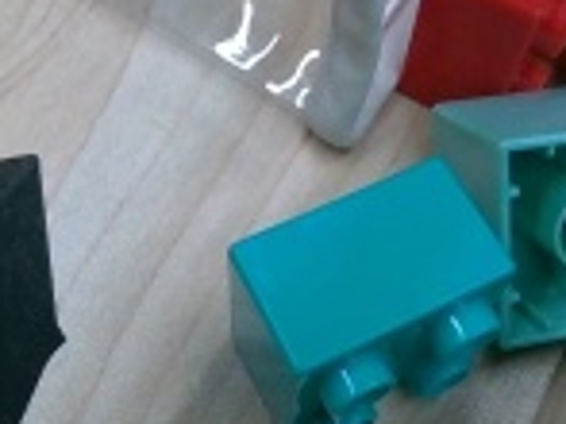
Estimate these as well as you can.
Estimate the distance between the camera and pixel (217,5). No need to be exact. Reply in plain English. Roughly 17 centimetres from the viewpoint.
Where along the depth axis is pixel (413,229), counting from the camera? No need to be exact. Reply in plain English. I'd estimate 11 centimetres.
Which object has the greater depth, pixel (221,348) or pixel (194,17)? Reply in plain English. pixel (194,17)
How far do you reckon pixel (1,383) is from pixel (44,28)? No need to be exact. Reply in plain English. That's roughly 9 centimetres.
Need depth of pixel (421,67) from the camera. No need to be exact. Reply in plain English. I'd say 15 centimetres.
At what distance from the camera does pixel (44,28) appear? No need to be exact. Reply in plain English. That's 16 centimetres.
How far off is pixel (413,229) from pixel (221,348)? No need to be exact. Reply in plain English. Around 4 centimetres.
Looking at this photo, what's the depth of pixel (1,383)? No need to be exact. Reply in plain English. 9 centimetres, roughly.
